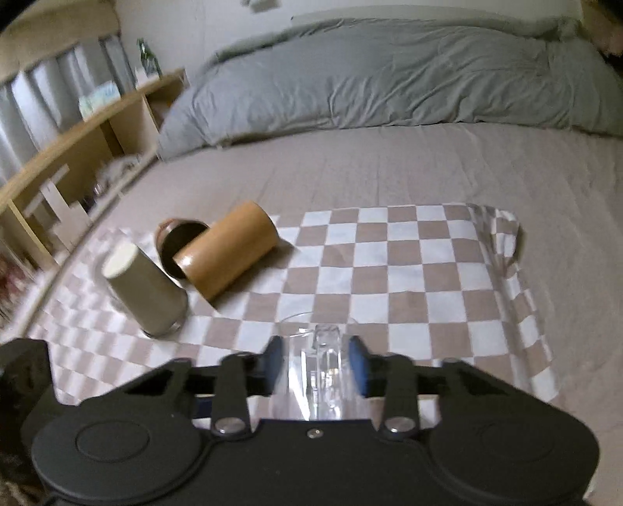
How far into the scene is the dark-lined cup, counting from the camera (centimetres)? Not visible? Then just say "absent".
33.8

Please report the distance between the lens and the rumpled grey duvet at (x=389, y=78). (in centimetres)
Not visible? Then just say "absent".
71.7

how far is it pixel (x=347, y=254) to pixel (x=501, y=83)
(in centimetres)
83.9

Point to the brown-and-white checkered cloth, then give the depth in centimetres. Not visible? Then just say "absent".
(x=389, y=273), 30.9 cm

Find a tan cylindrical cup and give the pixel. Not visible? Then just say "absent".
(x=230, y=253)

